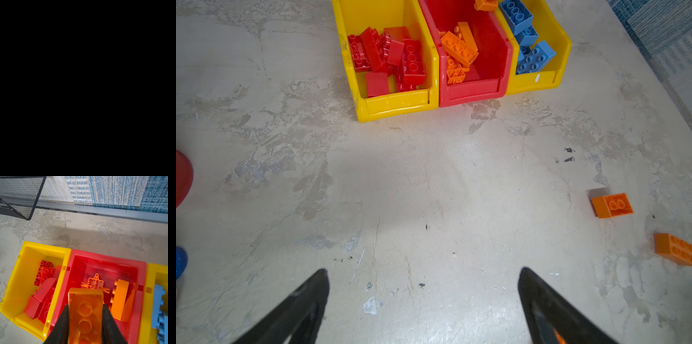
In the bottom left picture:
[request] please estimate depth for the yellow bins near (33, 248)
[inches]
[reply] Looks like 9 in.
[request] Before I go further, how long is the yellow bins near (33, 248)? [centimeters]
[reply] It comes to about 18 cm.
